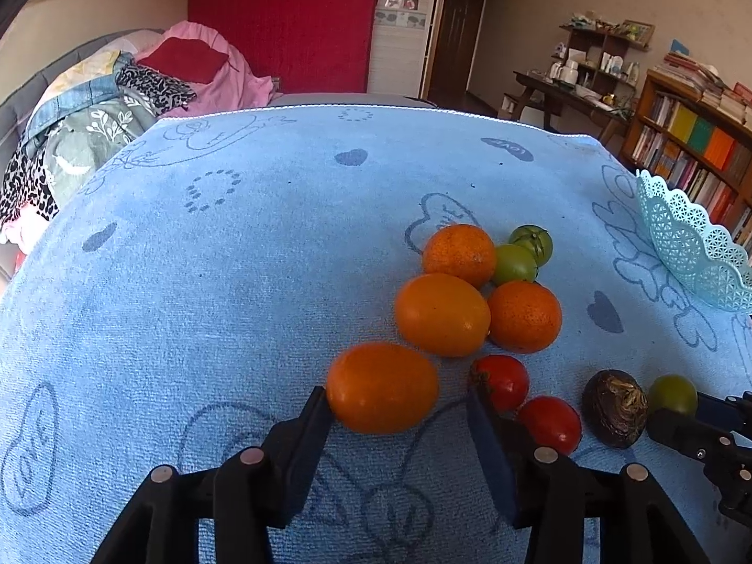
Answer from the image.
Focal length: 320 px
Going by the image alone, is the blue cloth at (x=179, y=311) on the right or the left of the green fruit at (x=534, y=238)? left
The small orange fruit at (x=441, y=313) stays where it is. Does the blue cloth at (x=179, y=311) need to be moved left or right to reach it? right
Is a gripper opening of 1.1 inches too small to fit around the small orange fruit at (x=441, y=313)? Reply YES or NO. YES
